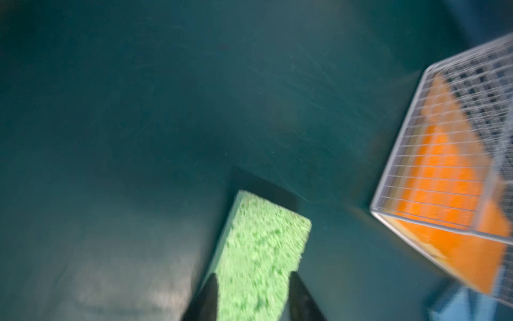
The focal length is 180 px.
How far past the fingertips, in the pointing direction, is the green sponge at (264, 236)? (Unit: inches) About 1.8 in.
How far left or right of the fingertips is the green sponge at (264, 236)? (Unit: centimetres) Around 1.0 cm to the right.
